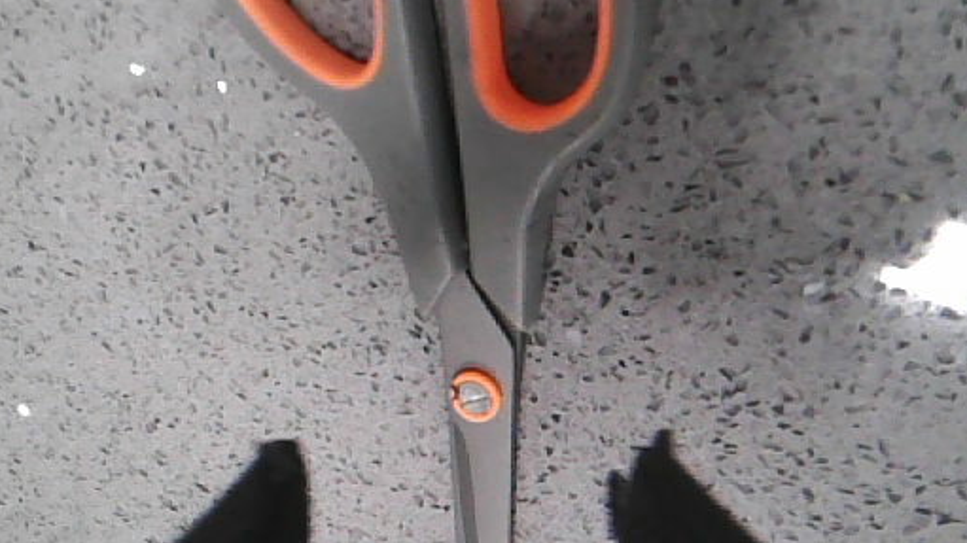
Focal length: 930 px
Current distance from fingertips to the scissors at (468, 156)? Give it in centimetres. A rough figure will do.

About 6 cm.

